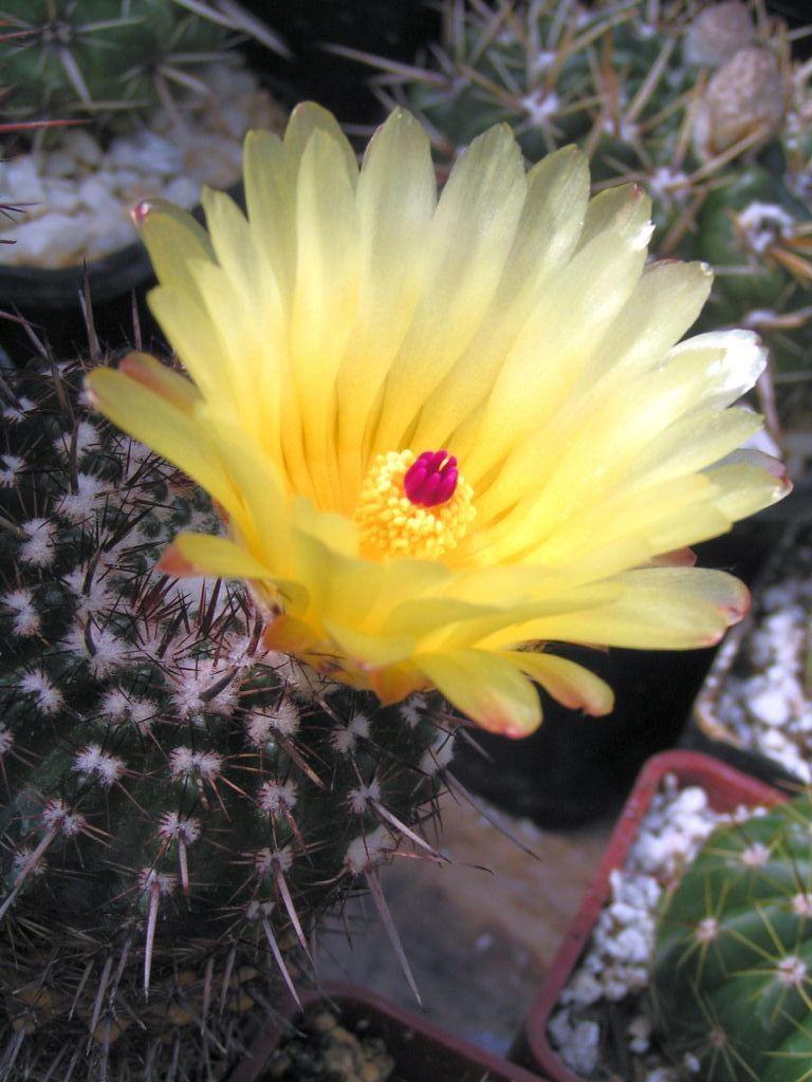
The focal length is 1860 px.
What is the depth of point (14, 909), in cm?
17.4
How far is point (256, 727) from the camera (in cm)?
16.9
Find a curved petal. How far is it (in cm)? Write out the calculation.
Pixel: (485, 689)
Endpoints: (418, 655), (539, 722)
Size in pixels = √((539 − 418)² + (722 − 655)²) = 138 px
Real size ≈ 1.1 cm
Depth = focal length × real size ÷ size in pixels = 1860 × 1.1 ÷ 138 = 14.8 cm
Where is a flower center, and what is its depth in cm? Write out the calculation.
Pixel: (413, 505)
Endpoints: (360, 532), (464, 482)
Size in pixels = √((464 − 360)² + (532 − 482)²) = 115 px
Real size ≈ 1.2 cm
Depth = focal length × real size ÷ size in pixels = 1860 × 1.2 ÷ 115 = 19.4 cm
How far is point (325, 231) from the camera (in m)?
0.164
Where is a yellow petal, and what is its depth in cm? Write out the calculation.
Pixel: (384, 275)
Endpoints: (351, 508), (409, 116)
Size in pixels = √((409 − 351)² + (508 − 116)²) = 396 px
Real size ≈ 3.6 cm
Depth = focal length × real size ÷ size in pixels = 1860 × 3.6 ÷ 396 = 16.9 cm
